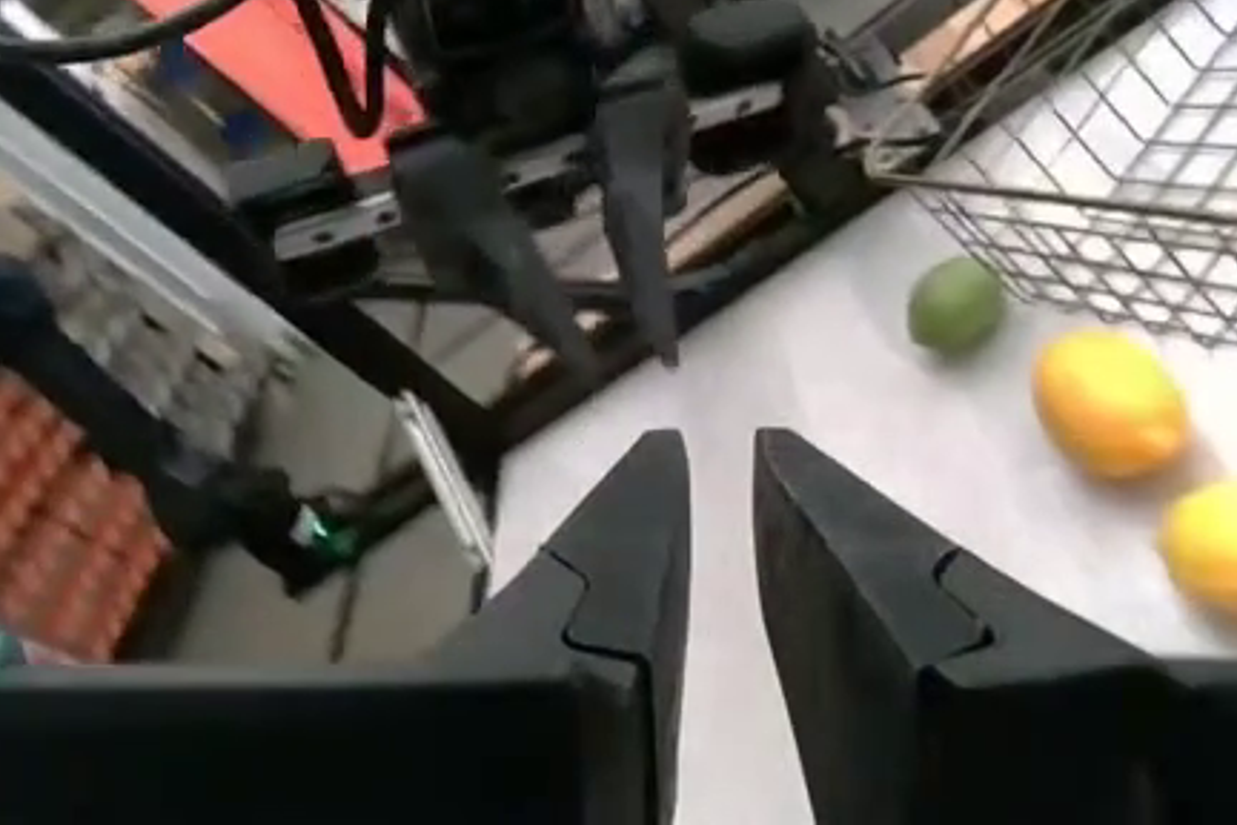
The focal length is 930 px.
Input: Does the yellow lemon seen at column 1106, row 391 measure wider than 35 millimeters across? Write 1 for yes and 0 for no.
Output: 1
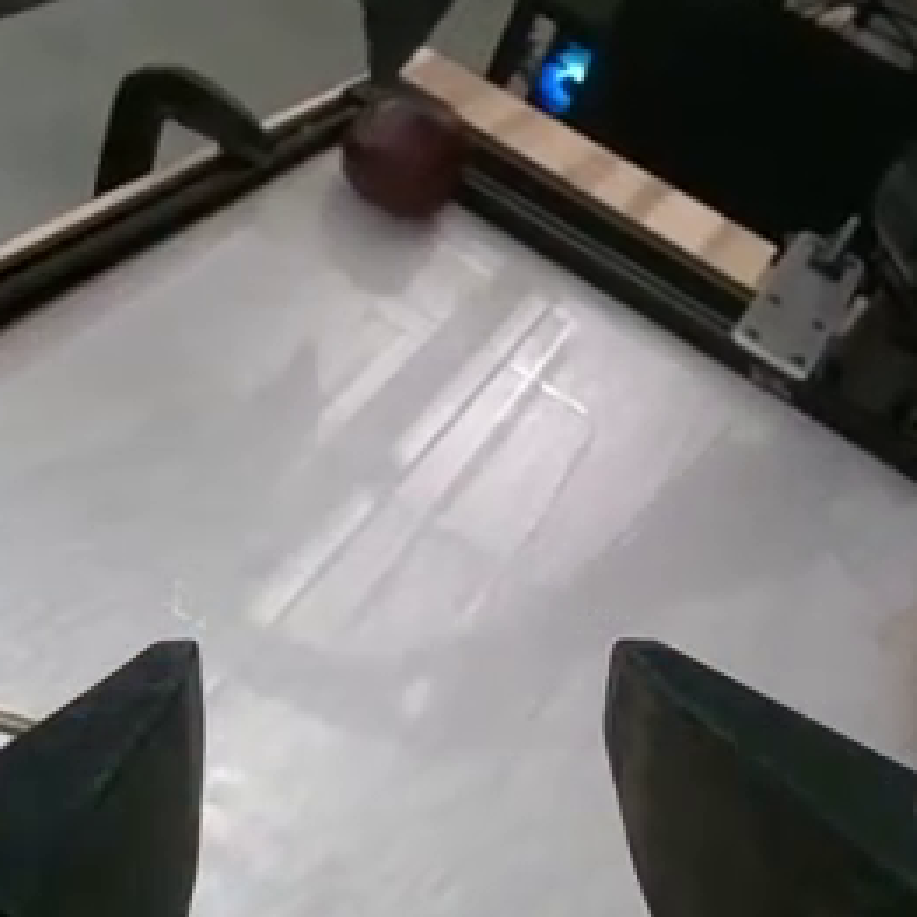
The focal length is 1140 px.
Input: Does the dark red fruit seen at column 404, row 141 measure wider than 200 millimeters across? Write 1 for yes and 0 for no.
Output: 0
